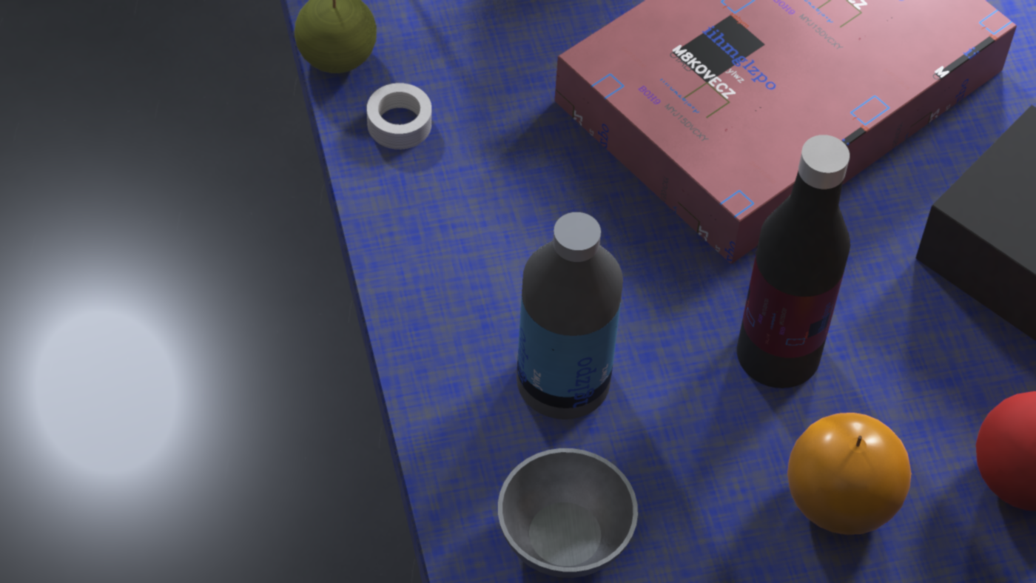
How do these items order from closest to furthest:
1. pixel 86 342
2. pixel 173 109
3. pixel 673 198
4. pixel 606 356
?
1. pixel 606 356
2. pixel 673 198
3. pixel 86 342
4. pixel 173 109

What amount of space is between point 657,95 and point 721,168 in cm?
7.9

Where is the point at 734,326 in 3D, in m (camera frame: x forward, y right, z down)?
(1.627, 0.155, 0.025)

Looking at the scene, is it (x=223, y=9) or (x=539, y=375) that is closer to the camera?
(x=539, y=375)

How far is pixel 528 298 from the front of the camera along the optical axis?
148.6 centimetres

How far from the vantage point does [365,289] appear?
163.5 cm

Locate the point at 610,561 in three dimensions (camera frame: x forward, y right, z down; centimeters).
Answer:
(147.8, 6.0, 17.6)

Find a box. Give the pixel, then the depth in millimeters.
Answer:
(768,91), 1681 millimeters

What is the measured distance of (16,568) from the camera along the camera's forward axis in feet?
7.682

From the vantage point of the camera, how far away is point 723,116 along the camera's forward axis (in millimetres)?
1667

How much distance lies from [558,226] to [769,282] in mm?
156

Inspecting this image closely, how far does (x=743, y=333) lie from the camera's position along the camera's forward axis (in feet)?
5.199

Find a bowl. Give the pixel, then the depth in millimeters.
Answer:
(567, 512), 1533 millimeters

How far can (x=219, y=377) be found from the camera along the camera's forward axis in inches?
97.63

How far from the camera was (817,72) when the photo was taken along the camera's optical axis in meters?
1.693

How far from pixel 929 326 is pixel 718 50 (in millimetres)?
261

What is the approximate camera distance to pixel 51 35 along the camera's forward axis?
2.745m

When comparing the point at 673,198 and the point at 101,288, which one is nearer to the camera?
the point at 673,198

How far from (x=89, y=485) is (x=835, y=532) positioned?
111.1 cm
